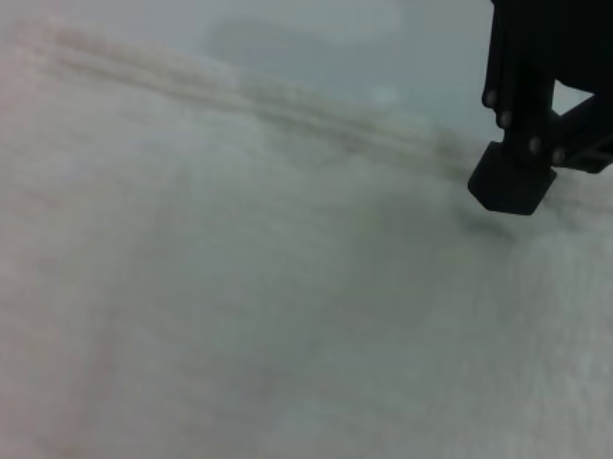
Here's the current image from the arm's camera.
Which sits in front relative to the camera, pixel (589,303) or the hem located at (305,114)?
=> pixel (589,303)
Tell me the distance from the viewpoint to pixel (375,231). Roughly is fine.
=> 29 cm
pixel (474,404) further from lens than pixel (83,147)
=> no
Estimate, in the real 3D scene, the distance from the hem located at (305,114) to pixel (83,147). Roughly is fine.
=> 8 cm
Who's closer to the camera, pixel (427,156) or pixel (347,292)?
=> pixel (347,292)
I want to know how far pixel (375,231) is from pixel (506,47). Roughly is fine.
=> 8 cm
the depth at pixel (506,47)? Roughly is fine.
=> 26 cm
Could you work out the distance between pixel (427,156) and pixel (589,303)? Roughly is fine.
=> 8 cm
